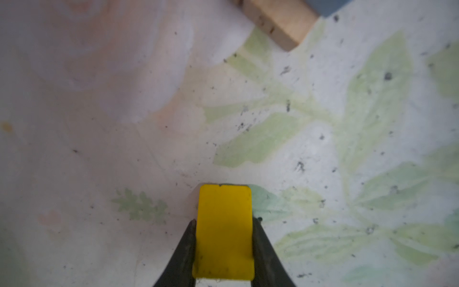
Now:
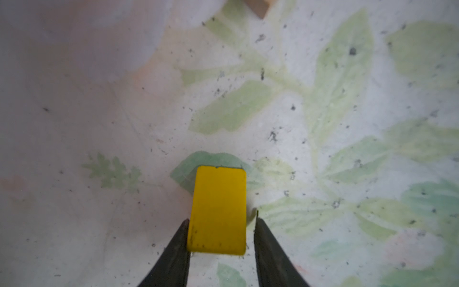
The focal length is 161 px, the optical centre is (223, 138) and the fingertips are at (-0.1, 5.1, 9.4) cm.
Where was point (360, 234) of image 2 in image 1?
[397, 259]
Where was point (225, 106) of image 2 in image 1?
[250, 139]
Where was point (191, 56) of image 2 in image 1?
[214, 93]
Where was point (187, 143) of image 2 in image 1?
[212, 177]
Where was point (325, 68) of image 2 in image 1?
[356, 96]
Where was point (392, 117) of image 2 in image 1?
[434, 141]
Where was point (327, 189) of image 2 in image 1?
[359, 216]
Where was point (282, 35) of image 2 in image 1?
[309, 65]
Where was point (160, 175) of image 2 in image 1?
[186, 207]
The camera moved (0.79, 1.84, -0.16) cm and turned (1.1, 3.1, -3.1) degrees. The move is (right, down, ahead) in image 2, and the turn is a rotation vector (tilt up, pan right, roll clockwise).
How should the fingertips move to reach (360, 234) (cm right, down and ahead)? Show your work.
Same point in image 1: (397, 259)
Lens distortion: small
Without the rotation = (397, 259) rotated by (-1.1, -3.1, 3.1) degrees = (375, 266)
Parallax in y = 266 - 234 = 32 px
Pixels from centre = 266 - 138 = 128 px
Depth = (focal length × move down - pixels from centre × move ahead) / parallax = (161 × 1.84 - 128 × (-0.16)) / 32 = (296.24 - (-20.48)) / 32 = 316.72 / 32 = 9.9 cm
Right of the camera ≈ 8.4 cm
Down from the camera ≈ 5.5 cm
From the fingertips = (right, down, depth) - fingertips = (8.4, 5.5, 9.9) - (-0.1, 5.1, 9.4) = (8.5, 0.4, 0.5) cm
Between the fingers? no
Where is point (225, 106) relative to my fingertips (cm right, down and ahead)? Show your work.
Same point in image 1: (250, 139)
Lens distortion: small
Without the rotation = (250, 139) rotated by (-1.1, -3.1, 3.1) degrees = (241, 143)
Parallax in y = 143 - 106 = 37 px
Pixels from centre = 143 - 138 = 5 px
Depth = (focal length × move down - pixels from centre × move ahead) / parallax = (161 × 1.84 - 5 × (-0.16)) / 37 = (296.24 - (-0.8)) / 37 = 297.04 / 37 = 8.0 cm
Right of the camera = (x - centre x) × depth / focal length = (225 - 223) × 8.0 / 161 = 0.1 cm
Down from the camera = (y - centre y) × depth / focal length = (106 - 138) × 8.0 / 161 = -1.6 cm
From the fingertips = (right, down, depth) - fingertips = (0.1, -1.6, 8.0) - (-0.1, 5.1, 9.4) = (0.2, -6.7, -1.4) cm
Between the fingers? no
